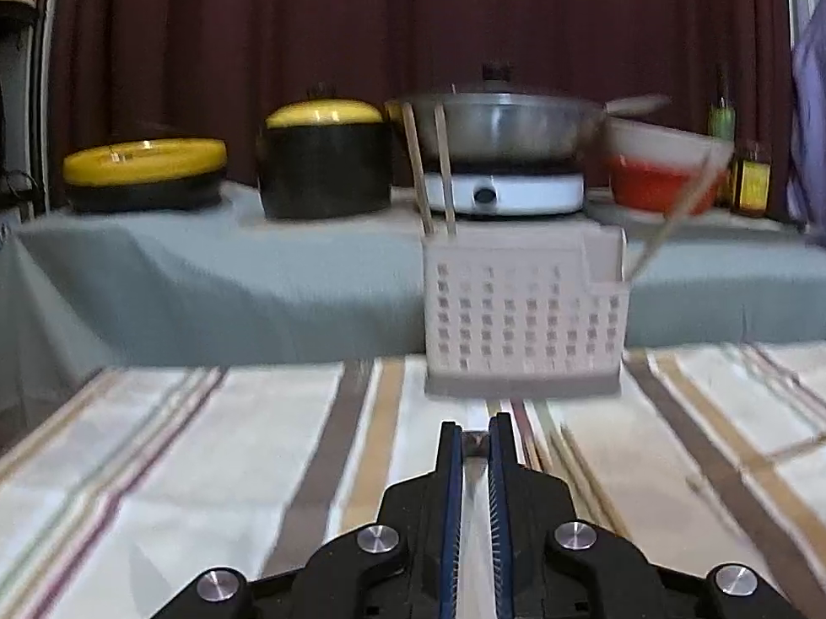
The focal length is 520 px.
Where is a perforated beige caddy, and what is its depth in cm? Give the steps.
Location: (525, 306)
Endpoints: (425, 313), (627, 309)
Span in pixels = sqrt((627 - 425)^2 + (313 - 309)^2) = 202 px
Physical span ≈ 18.0 cm
Depth = focal length * physical span / span in pixels = 520 * 18.0 / 202 = 46.3 cm
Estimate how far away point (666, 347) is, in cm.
64.1
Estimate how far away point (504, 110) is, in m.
0.605
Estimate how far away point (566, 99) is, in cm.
62.8
